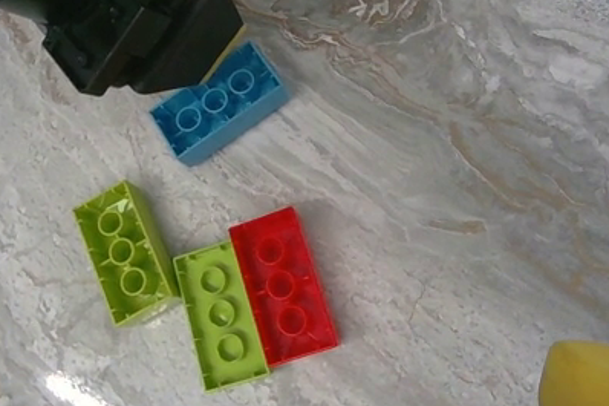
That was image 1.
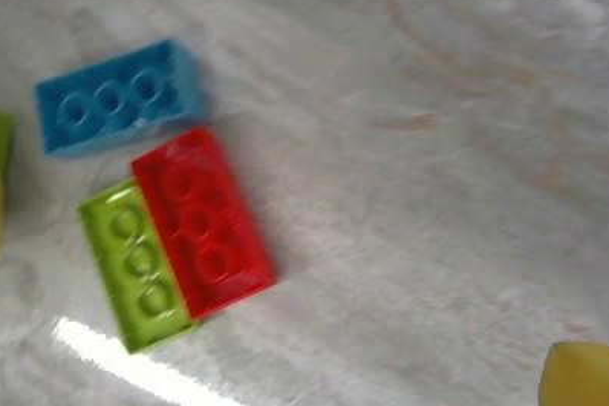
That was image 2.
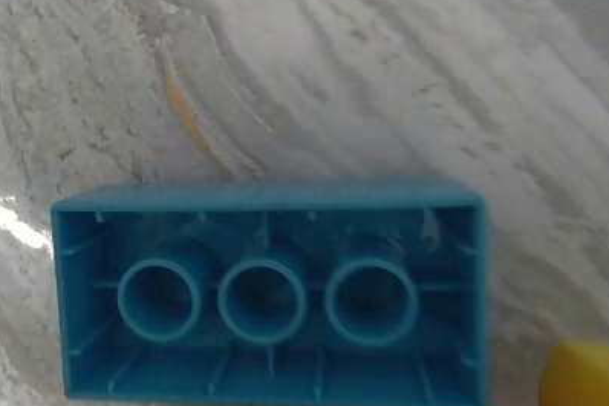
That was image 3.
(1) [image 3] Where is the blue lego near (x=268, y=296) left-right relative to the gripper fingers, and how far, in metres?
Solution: I'd say 0.003 metres right.
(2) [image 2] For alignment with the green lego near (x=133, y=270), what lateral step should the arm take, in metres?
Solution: It's 0.044 metres left.
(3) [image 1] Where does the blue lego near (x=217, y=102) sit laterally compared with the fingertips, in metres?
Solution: It comes to 0.012 metres left.
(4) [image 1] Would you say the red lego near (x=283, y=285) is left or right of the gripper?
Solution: Hmm, right.
